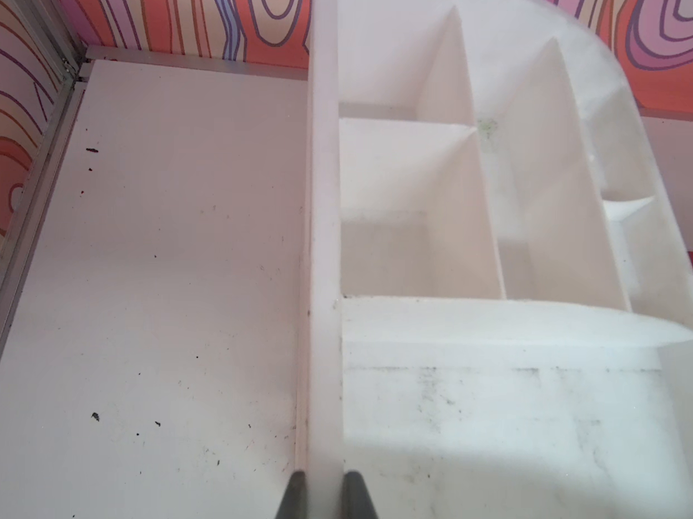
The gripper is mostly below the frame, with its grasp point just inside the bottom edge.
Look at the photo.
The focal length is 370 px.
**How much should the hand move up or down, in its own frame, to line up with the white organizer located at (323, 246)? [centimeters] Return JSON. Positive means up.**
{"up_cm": 4.9}

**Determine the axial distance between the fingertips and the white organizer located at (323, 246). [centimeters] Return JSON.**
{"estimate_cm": 3.8}

